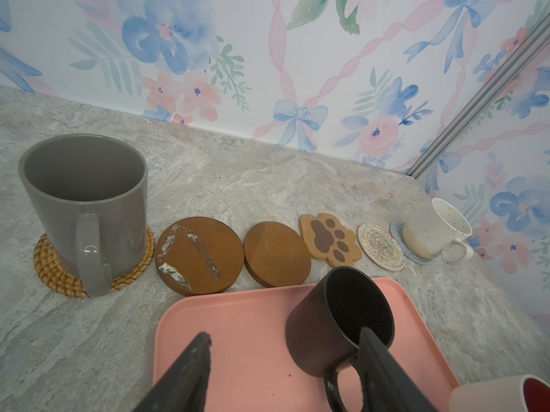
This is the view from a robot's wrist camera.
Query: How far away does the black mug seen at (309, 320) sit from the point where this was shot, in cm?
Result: 23.1 cm
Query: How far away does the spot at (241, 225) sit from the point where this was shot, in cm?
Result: 36.8 cm
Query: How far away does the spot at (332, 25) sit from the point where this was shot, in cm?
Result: 45.9 cm
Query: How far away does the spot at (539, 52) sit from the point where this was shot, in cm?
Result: 56.1 cm
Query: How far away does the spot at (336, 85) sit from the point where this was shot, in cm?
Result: 54.4 cm
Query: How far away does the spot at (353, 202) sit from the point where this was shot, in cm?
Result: 53.5 cm
